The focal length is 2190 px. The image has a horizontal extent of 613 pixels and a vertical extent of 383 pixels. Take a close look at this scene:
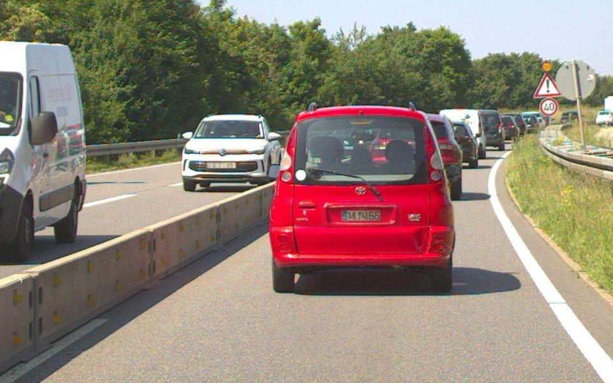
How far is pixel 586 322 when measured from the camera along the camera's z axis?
16.5 meters

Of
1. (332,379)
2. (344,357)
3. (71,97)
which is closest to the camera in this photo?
(332,379)

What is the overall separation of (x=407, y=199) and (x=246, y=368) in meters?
5.32

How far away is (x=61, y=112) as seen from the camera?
25.2m

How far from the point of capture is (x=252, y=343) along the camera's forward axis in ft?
49.2

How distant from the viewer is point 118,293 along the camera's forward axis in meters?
16.9

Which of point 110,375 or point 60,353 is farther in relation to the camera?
point 60,353

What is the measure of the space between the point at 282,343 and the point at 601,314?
3.31m

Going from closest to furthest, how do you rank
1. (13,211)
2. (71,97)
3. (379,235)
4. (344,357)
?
(344,357) → (379,235) → (13,211) → (71,97)

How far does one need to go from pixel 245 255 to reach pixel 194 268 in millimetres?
2398

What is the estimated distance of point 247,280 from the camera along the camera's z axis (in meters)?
20.8

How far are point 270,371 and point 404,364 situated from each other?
953mm

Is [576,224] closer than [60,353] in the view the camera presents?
No

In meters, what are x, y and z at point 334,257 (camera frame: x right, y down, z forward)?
(0.24, 0.56, 18.71)

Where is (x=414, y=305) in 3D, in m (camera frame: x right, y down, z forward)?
(0.90, 0.95, 18.35)

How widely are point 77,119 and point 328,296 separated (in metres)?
7.06

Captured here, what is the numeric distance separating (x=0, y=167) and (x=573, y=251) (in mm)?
6549

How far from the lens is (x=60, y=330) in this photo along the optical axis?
47.5 feet

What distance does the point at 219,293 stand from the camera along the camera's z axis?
1923cm

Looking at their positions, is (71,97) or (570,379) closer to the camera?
(570,379)

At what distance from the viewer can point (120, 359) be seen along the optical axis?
14.0 metres

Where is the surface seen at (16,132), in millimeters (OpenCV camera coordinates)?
(-3264, -660, 24697)

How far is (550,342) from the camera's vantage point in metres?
15.1
